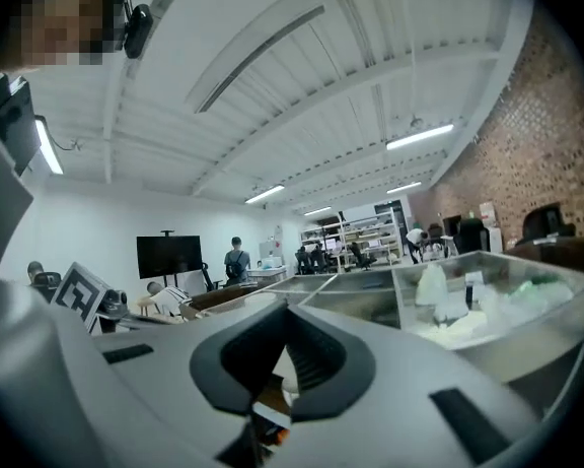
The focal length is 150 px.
how far away is the point at <189, 225> from the camera in this shot
Answer in feet. Number only.
9.5
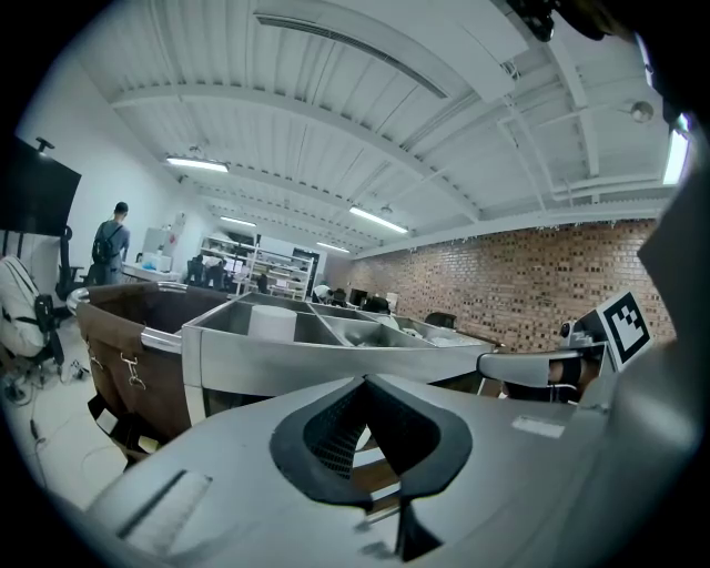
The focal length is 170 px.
how far away is the point at <246, 201> from the camera in this shot
Answer in feet. Number only.
10.4
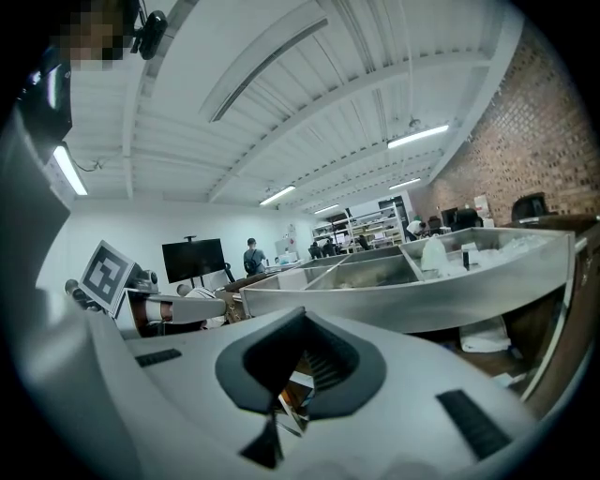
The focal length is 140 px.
how far away is the point at <333, 184> from the camera in this shot
Answer in feet. Number only.
12.8
